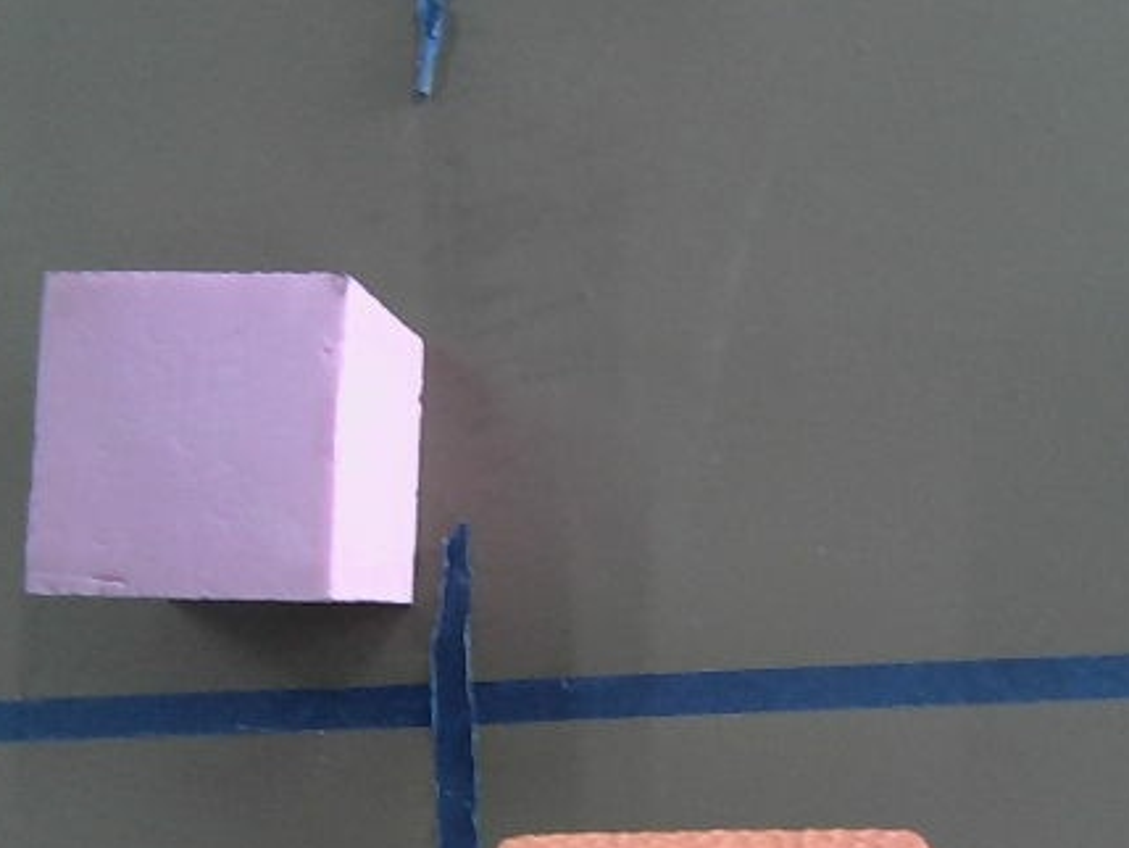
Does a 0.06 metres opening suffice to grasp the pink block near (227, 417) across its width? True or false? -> False.
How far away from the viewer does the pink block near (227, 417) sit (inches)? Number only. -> 9.2
